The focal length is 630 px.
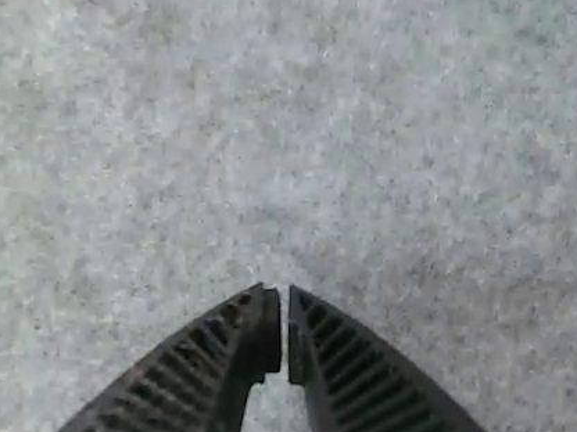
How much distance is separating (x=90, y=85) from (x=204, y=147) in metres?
0.029

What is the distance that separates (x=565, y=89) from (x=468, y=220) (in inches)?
1.45

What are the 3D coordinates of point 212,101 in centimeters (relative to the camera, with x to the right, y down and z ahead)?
(-1.7, -2.6, 14.3)

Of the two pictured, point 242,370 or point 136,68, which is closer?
point 242,370

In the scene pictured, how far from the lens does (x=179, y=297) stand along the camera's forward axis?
0.458 feet

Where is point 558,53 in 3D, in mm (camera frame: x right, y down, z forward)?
(60, -36, 139)

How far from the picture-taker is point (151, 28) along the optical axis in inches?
5.72

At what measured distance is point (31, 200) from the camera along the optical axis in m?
0.143

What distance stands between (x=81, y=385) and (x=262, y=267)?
4.7 cm

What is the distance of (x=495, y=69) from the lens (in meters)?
0.139

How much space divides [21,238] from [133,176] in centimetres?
2.8

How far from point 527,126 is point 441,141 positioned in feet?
0.064

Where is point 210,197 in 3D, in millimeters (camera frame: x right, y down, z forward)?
(-17, -4, 141)

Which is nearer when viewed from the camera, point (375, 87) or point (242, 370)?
point (242, 370)

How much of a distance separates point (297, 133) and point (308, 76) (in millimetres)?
13

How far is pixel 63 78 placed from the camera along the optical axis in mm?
145

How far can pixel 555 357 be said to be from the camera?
133 millimetres

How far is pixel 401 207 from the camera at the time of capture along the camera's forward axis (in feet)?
0.454

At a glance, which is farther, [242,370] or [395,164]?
[395,164]

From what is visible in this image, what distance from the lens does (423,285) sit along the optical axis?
0.137 metres

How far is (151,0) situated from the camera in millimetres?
146
